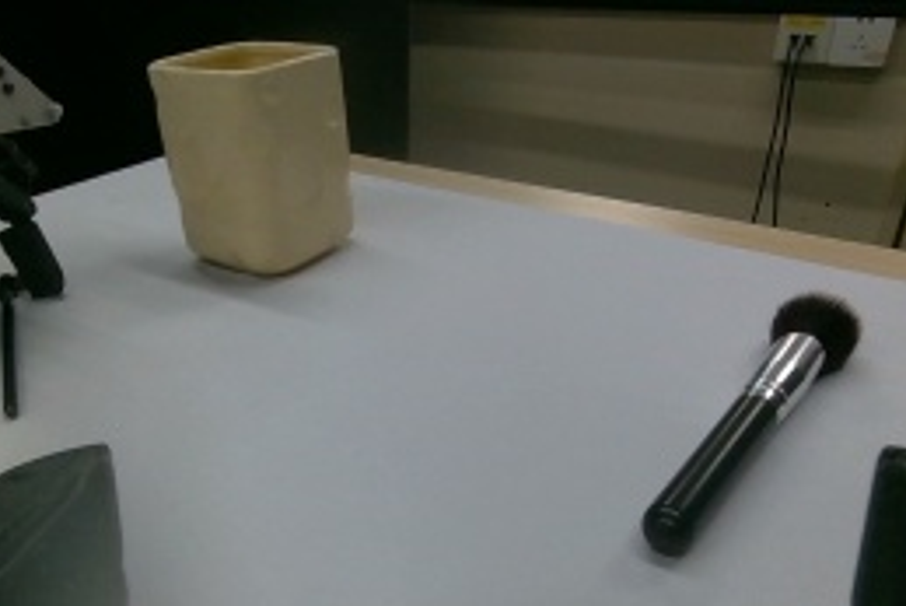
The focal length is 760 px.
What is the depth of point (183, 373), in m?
0.344
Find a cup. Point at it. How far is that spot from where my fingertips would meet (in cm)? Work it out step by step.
Where the fingertips would meet: at (478, 463), depth ≈ 11.2 cm
Cup: at (253, 113), depth ≈ 37.3 cm
Forward = object depth - fingertip depth = 37.3 - 11.2 = 26.1 cm
Right of the fingertips ≈ -9.0 cm
Down from the fingertips ≈ -15.6 cm
Straight-line distance = √(forward² + right² + down²) = √(26.1² + (-9.0)² + (-15.6)²) = 31.7 cm
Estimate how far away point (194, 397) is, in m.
0.324
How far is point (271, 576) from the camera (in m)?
0.236
